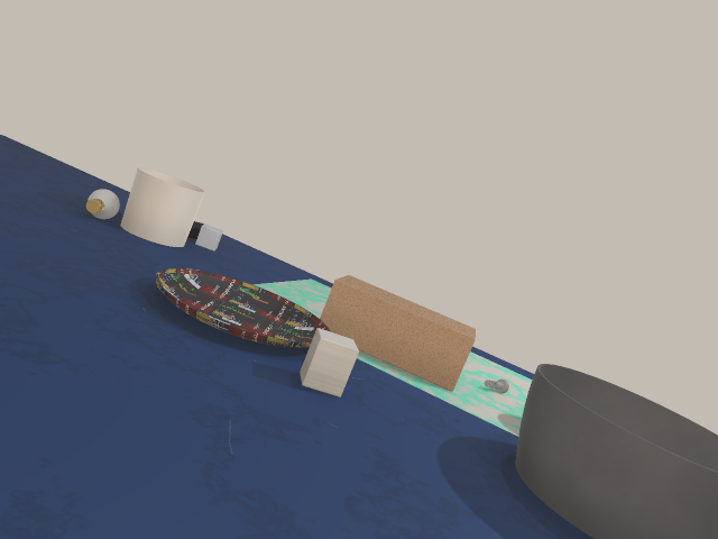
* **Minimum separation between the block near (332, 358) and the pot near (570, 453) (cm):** 14 centimetres
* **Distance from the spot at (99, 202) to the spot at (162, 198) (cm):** 7 centimetres
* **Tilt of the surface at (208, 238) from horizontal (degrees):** 90 deg
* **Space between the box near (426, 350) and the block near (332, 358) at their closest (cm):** 13 centimetres
